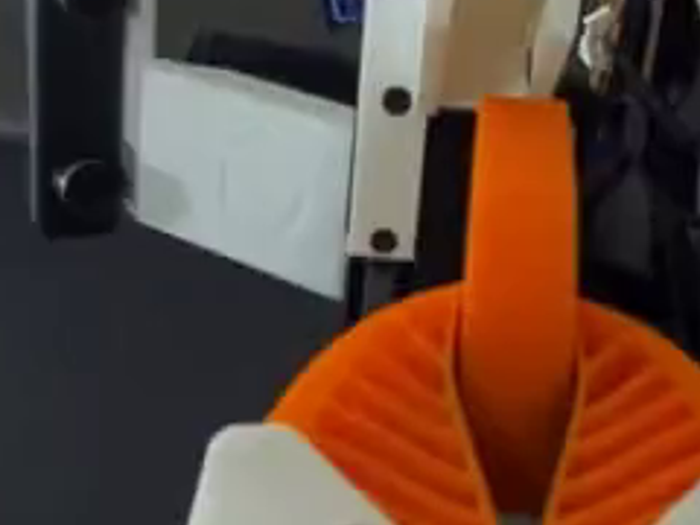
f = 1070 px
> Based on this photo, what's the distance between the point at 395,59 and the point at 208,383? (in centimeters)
Approx. 233.1 centimetres
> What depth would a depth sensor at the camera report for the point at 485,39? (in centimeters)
Approx. 25.1 centimetres
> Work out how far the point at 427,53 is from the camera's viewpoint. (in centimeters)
Approx. 25.8 centimetres
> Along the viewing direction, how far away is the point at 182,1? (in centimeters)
Approx. 300.2 centimetres
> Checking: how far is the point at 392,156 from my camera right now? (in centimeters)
Approx. 29.3 centimetres
